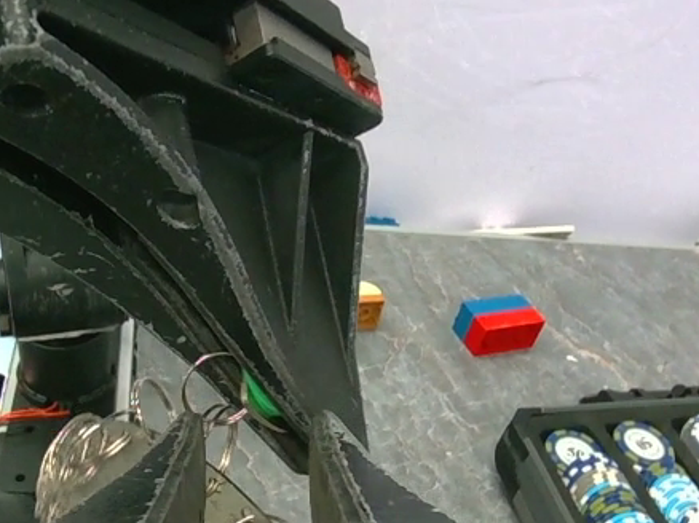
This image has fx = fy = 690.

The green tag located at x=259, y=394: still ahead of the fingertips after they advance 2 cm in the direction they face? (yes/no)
No
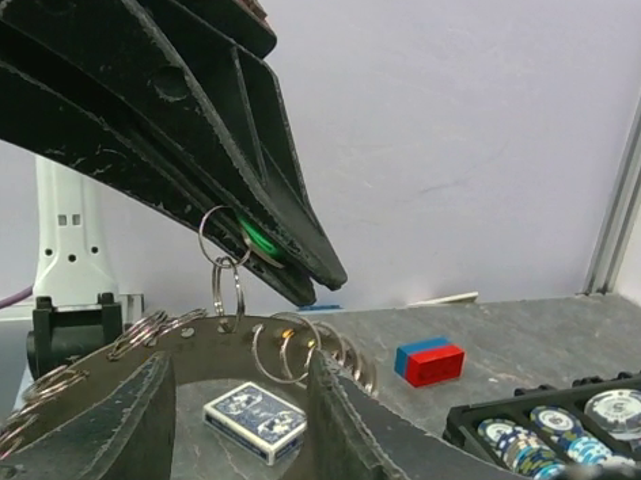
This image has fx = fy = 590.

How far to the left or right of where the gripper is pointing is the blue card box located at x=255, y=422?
Right: 1.0 cm
